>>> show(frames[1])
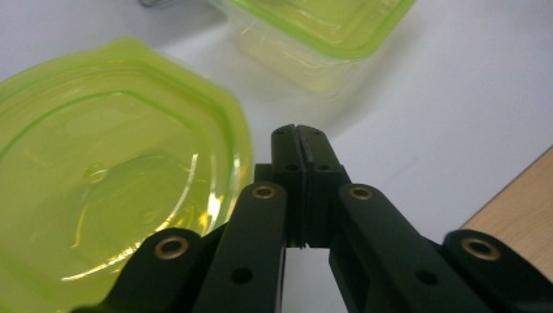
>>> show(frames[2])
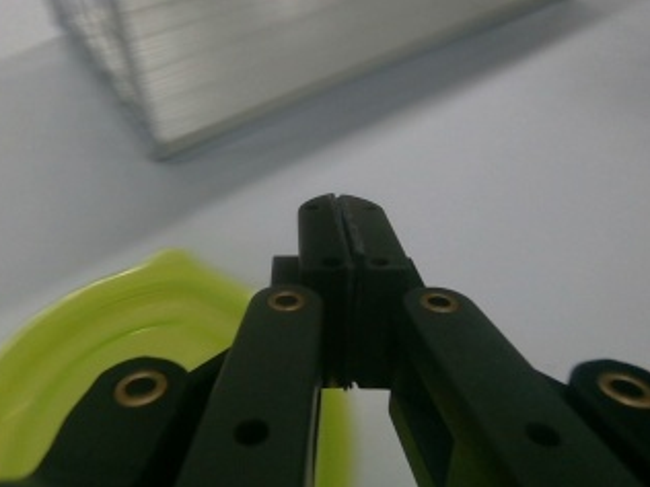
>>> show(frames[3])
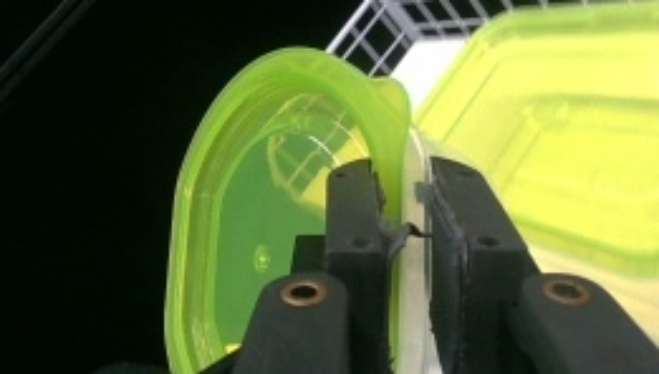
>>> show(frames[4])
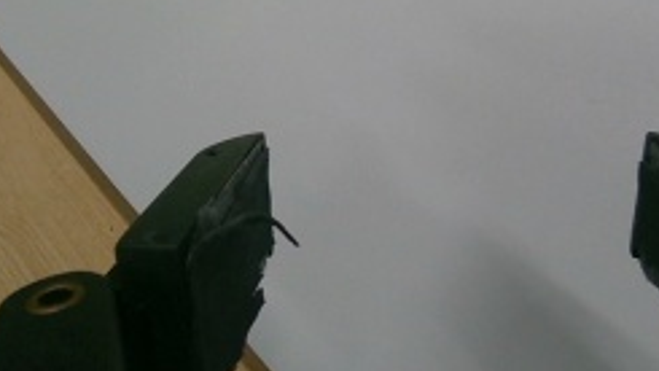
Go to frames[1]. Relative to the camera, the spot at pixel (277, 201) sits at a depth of 2.9 inches.
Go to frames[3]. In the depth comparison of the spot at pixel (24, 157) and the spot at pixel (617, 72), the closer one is the spot at pixel (617, 72).
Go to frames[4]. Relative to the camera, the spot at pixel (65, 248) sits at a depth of 7.9 inches.
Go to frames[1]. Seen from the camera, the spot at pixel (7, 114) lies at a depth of 6.1 inches.
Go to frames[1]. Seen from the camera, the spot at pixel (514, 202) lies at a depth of 7.5 inches.
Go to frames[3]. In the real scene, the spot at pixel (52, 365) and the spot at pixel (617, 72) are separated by 49.4 inches, point to point.
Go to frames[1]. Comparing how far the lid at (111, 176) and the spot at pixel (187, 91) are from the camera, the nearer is the lid at (111, 176).
